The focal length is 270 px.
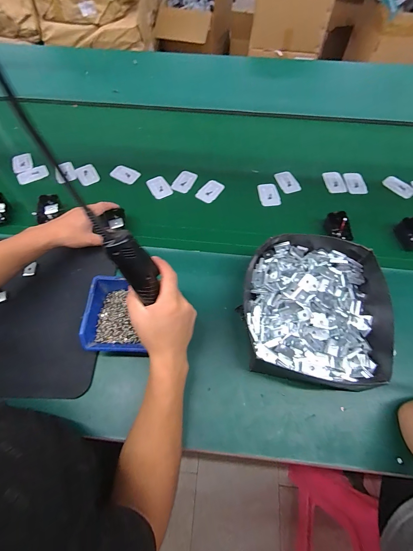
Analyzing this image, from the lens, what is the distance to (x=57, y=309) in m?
0.502

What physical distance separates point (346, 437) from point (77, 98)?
1.084 meters

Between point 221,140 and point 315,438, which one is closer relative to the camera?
point 315,438

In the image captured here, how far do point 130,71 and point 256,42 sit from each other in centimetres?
94.1

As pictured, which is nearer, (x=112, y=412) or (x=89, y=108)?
(x=112, y=412)

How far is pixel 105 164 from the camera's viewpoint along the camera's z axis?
2.280 feet

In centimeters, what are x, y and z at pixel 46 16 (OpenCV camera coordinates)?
(-83.3, -134.3, 139.0)

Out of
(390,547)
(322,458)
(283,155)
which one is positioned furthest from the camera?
(283,155)

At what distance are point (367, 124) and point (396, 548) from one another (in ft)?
3.144

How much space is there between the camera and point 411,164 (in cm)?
68.6

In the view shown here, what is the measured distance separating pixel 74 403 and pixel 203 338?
22.9 cm

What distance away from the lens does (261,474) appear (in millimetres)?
964

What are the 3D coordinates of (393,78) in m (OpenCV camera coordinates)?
(0.602, -0.635, 0.864)

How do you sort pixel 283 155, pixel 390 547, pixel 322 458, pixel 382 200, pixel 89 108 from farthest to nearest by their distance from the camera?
pixel 89 108 > pixel 283 155 > pixel 382 200 > pixel 390 547 > pixel 322 458

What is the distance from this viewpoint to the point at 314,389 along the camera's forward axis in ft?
1.421

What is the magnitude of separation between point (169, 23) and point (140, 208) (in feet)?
5.958

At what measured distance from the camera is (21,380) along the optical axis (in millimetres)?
436

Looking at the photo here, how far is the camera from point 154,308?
0.357 metres

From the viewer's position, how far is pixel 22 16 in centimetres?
138.4

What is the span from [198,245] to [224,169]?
238 mm

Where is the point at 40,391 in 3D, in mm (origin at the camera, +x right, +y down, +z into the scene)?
(-266, 185, 429)

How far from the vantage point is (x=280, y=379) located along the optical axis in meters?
0.441

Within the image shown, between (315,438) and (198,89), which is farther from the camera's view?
(198,89)
